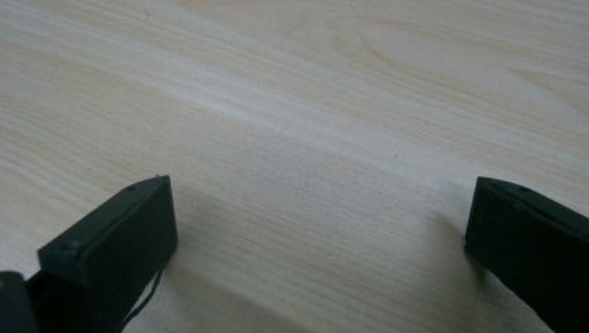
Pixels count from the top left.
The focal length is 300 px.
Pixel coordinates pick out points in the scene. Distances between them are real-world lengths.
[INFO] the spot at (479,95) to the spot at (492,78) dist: 0.012 m
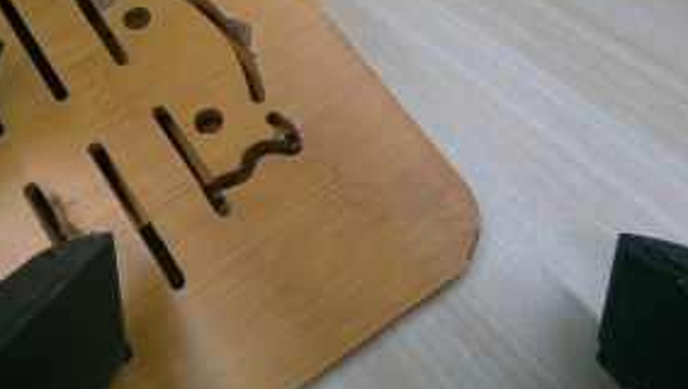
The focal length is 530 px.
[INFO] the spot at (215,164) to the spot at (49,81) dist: 0.044 m
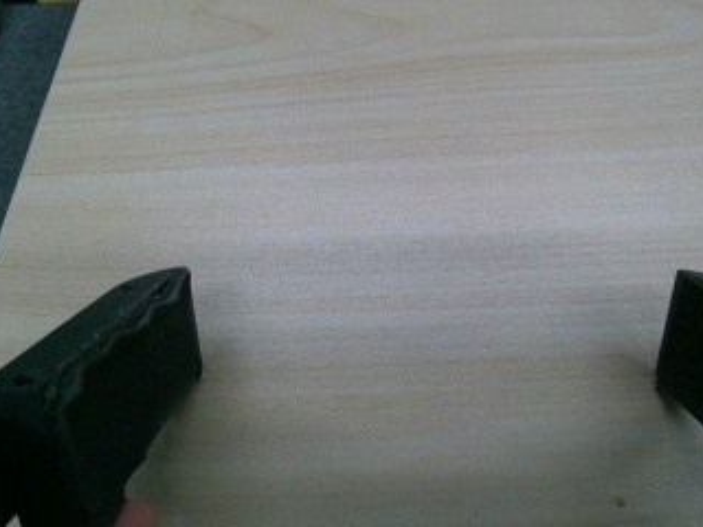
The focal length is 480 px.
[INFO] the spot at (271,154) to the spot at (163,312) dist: 0.059 m
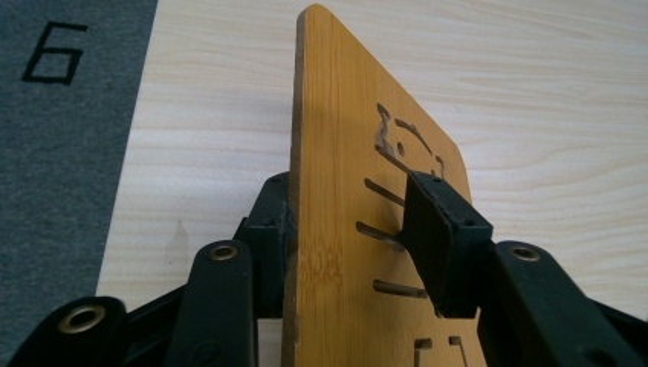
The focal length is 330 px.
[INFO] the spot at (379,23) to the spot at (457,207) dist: 0.200 m
